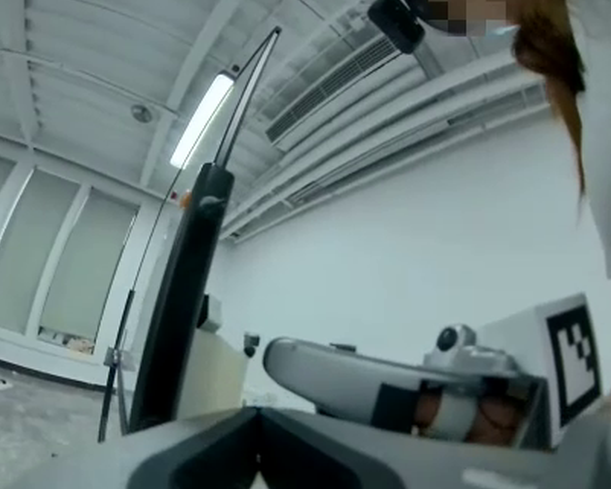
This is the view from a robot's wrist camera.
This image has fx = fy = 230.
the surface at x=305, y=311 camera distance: 1.88 meters.
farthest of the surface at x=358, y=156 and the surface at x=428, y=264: The surface at x=358, y=156.
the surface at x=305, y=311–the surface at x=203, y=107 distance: 1.78 meters.
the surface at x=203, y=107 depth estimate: 1.52 meters.
